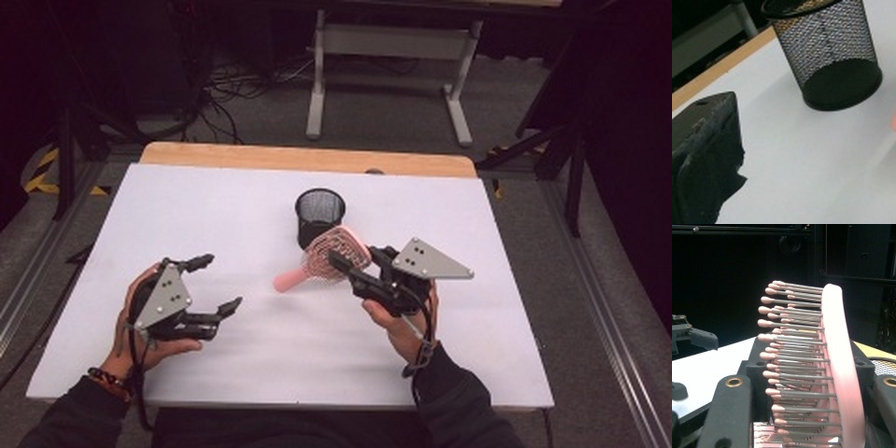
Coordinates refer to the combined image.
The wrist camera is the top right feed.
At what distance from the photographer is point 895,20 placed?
41.5cm

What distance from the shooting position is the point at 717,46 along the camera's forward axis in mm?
1856

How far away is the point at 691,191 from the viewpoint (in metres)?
0.079

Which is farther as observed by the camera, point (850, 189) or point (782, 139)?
point (782, 139)

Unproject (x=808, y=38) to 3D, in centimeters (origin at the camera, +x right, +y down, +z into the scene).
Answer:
(2.1, -6.0, 27.7)

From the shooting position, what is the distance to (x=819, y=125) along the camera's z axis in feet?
0.989

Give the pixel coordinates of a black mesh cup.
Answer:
(831, 38)

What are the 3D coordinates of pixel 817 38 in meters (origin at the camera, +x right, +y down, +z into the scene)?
(0.028, -0.060, 0.276)

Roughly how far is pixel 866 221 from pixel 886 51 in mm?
221

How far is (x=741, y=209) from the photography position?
0.847ft

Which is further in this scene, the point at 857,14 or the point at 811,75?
the point at 811,75

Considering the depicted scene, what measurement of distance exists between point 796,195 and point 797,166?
0.030m

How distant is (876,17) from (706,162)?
410 mm

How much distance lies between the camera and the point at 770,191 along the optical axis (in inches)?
10.28

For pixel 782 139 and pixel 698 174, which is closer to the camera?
pixel 698 174

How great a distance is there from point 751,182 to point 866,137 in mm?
101

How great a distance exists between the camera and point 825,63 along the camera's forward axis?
29.3 cm

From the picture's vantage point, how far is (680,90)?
0.539m
